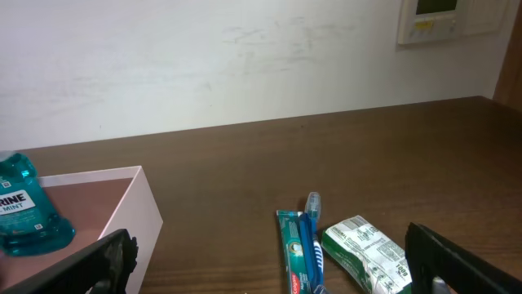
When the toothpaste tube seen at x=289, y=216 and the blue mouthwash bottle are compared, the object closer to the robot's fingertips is the toothpaste tube.
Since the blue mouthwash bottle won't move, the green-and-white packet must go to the left in the image to meet it.
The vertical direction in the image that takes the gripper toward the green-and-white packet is down.
